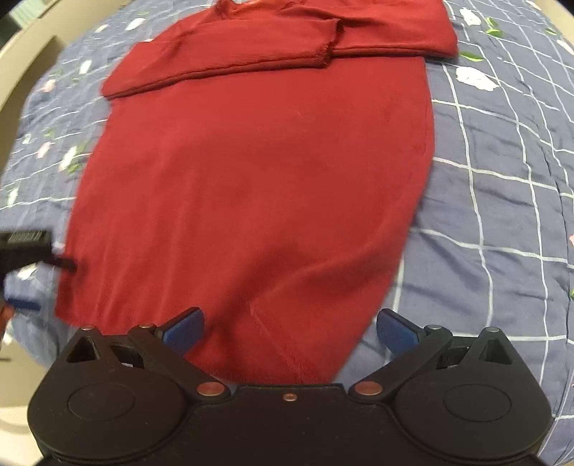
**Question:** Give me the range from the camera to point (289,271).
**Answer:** 17.6 cm

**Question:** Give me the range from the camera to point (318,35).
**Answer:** 23.2 cm

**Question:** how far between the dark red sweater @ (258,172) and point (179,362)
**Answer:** 16.5 cm

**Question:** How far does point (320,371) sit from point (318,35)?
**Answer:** 32.8 cm

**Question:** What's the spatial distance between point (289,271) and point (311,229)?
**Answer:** 3.2 cm

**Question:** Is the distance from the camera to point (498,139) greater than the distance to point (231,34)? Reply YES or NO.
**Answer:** NO

